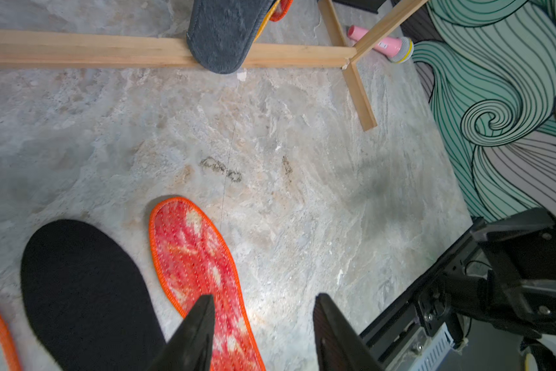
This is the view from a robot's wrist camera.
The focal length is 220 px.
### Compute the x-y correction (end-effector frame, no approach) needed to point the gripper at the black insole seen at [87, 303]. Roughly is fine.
Correction is 6 inches to the left and 3 inches down.

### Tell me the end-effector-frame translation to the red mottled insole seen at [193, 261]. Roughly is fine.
In the gripper frame, the offset from the fingertips to the red mottled insole seen at [193, 261] is 3 inches to the left, 4 inches down and 4 inches forward.

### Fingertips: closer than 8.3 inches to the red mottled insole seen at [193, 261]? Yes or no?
Yes.

